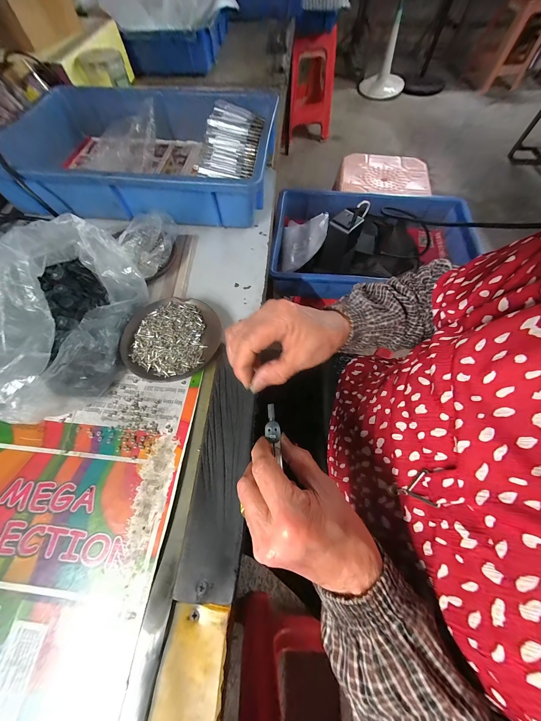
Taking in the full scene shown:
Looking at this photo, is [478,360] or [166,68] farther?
[166,68]

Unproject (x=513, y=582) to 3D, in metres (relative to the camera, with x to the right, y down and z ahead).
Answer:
(0.146, 0.134, 0.140)

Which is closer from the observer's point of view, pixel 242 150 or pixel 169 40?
pixel 242 150

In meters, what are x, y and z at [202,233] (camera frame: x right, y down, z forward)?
(-0.111, -0.207, 0.379)

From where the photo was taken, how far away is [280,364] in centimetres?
20.3

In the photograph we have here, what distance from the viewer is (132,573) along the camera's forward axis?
0.195 metres

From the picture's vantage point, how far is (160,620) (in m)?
0.182

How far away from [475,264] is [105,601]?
0.476 m

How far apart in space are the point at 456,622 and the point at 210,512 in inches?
7.54

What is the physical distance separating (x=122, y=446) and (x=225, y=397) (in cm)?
11.6

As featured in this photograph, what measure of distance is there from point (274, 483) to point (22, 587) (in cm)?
23.8

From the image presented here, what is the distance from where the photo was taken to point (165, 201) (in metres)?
0.352

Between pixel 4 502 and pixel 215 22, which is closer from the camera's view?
pixel 4 502

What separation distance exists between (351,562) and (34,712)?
25.2 centimetres

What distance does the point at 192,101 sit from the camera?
439 mm

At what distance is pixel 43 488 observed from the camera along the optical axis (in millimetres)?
226

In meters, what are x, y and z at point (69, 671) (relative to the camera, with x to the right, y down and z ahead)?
(-0.148, 0.230, 0.172)

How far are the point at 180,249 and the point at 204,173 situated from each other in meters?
0.133

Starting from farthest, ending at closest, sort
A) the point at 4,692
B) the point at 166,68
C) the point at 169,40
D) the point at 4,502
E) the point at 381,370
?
the point at 166,68, the point at 169,40, the point at 381,370, the point at 4,502, the point at 4,692

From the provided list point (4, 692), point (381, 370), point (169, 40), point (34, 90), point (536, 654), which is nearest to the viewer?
point (536, 654)

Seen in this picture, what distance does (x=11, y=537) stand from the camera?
0.209 metres

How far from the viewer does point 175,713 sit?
0.162m

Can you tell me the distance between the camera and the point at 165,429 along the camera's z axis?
247mm
